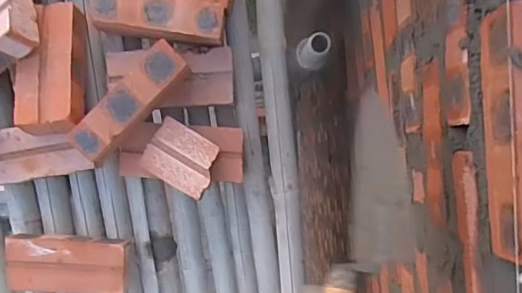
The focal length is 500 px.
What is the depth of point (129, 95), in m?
0.73
